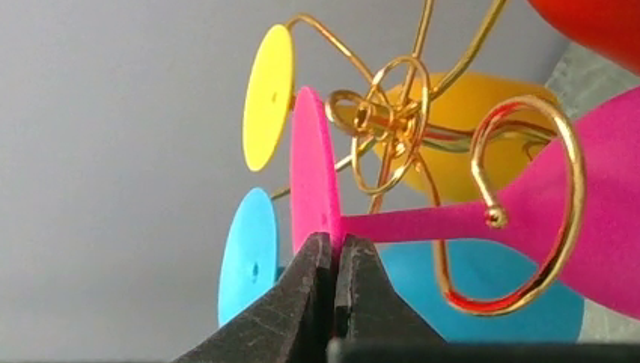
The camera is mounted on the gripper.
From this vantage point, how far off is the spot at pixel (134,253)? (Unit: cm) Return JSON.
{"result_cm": 71.4}
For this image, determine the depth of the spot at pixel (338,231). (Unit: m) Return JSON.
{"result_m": 0.139}
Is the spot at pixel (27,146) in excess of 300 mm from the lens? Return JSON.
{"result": true}
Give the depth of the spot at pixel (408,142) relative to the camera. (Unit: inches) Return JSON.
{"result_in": 9.8}
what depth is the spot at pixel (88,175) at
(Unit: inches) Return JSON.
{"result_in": 25.4}
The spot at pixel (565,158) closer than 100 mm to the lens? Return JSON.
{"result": false}
